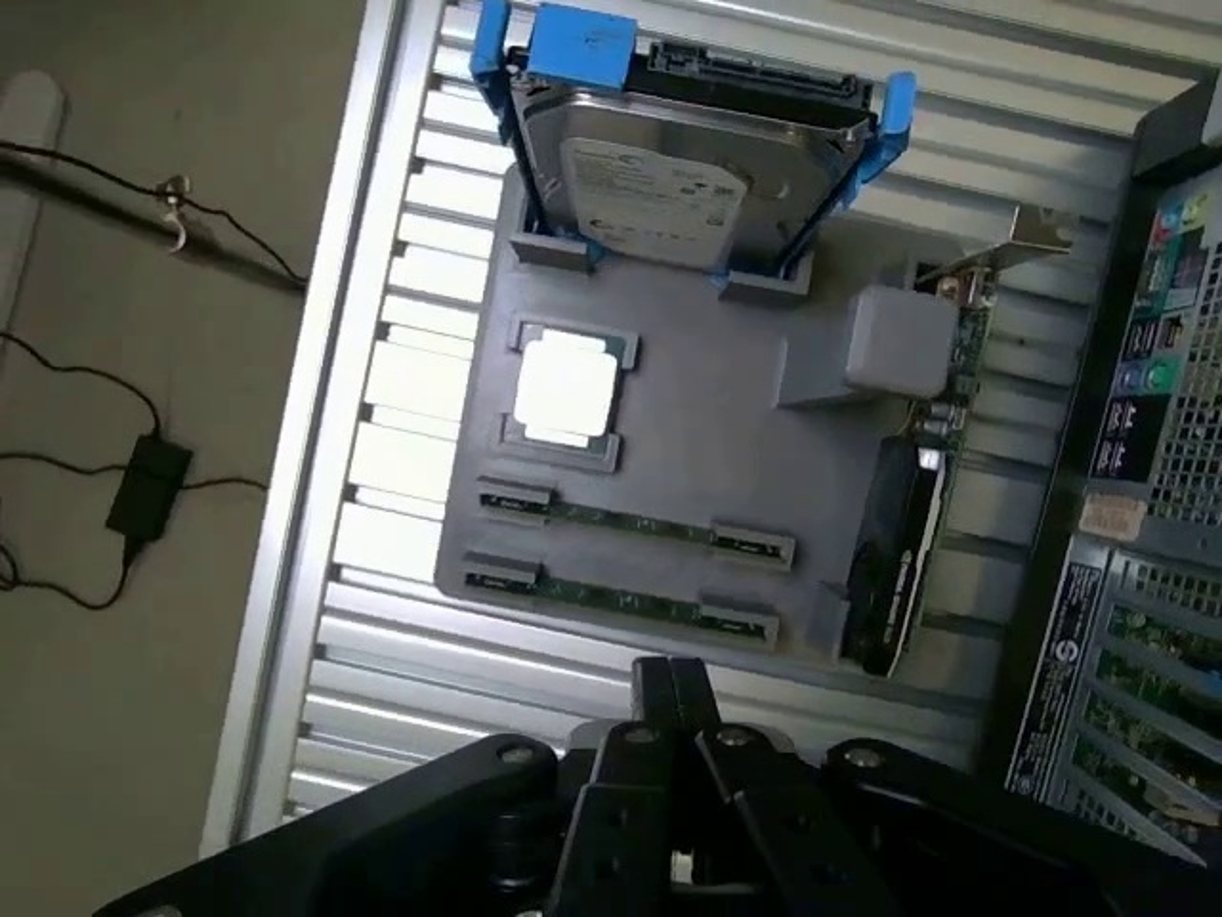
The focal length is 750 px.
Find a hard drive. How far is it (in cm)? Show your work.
Position in the image: (663, 151)
Edges: (490, 103), (853, 193)
Size in the image = sqrt((853 - 490)^2 + (193 - 103)^2) = 374 px
Real size: about 11.2 cm
Depth = focal length * real size / size in the image = 750 * 11.2 / 374 = 22.5 cm
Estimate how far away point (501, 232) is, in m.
0.349
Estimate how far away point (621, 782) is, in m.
0.095
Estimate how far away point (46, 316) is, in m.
1.205
